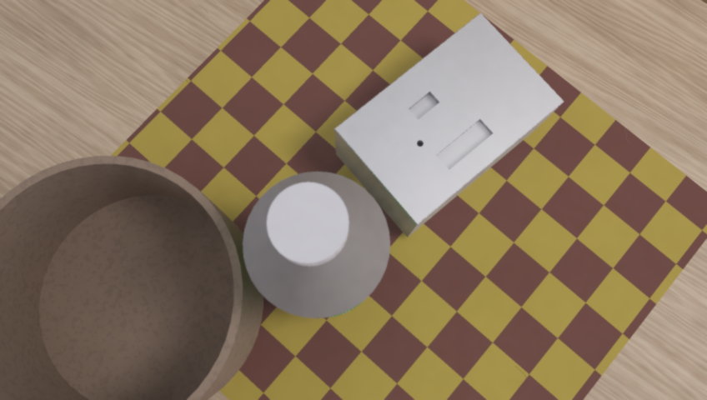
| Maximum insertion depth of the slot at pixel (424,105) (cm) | 0.5 |
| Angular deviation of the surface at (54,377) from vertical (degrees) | 1 |
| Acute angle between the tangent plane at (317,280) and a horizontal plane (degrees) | 63 |
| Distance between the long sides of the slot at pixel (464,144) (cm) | 1.3 |
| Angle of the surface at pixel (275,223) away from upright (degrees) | 90 |
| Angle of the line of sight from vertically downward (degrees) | 11 |
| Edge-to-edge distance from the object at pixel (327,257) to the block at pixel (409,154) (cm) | 2.4 |
